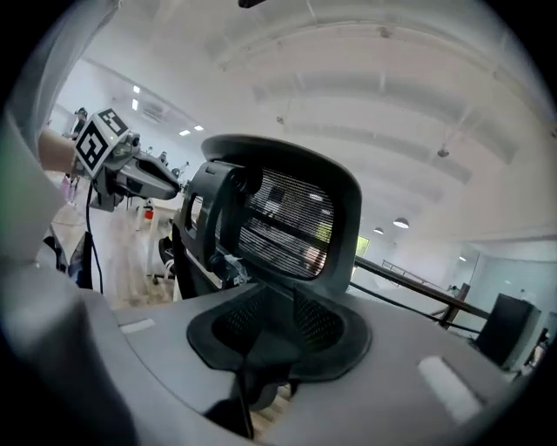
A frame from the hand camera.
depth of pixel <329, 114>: 2.47 meters
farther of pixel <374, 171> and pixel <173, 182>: pixel <374, 171>
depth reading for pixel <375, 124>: 2.12 meters
